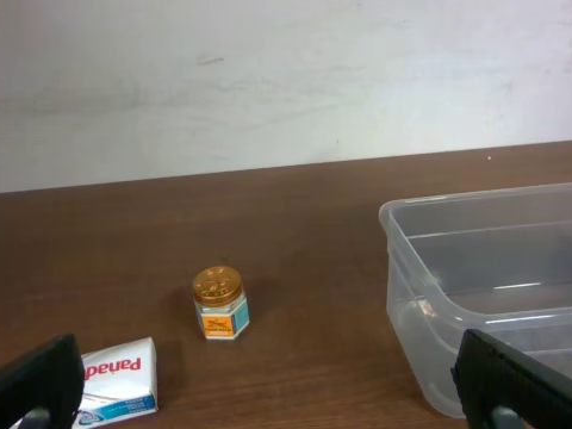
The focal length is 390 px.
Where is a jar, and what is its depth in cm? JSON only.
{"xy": [217, 284], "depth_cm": 29.9}
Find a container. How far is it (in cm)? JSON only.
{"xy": [514, 260], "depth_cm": 32.3}
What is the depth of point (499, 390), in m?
0.078
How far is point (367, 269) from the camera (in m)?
0.383
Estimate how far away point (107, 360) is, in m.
0.267
